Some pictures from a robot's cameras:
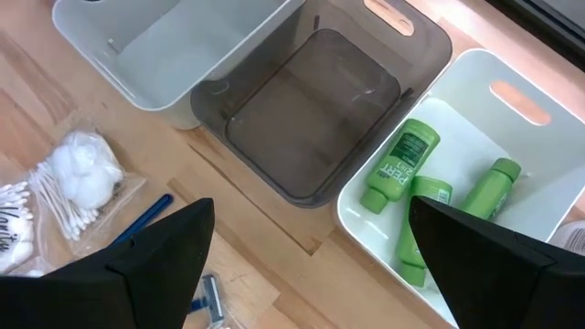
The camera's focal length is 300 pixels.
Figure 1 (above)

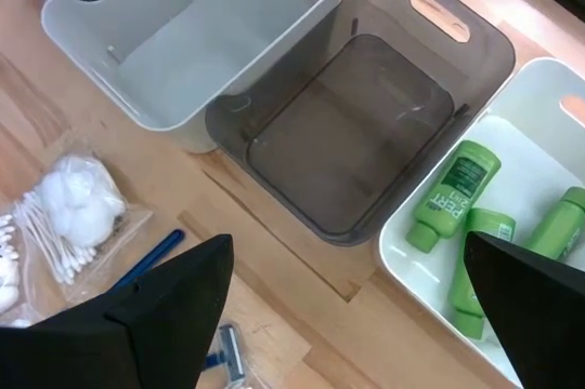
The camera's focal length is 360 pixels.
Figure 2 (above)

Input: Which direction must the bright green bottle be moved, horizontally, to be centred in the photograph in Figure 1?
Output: left
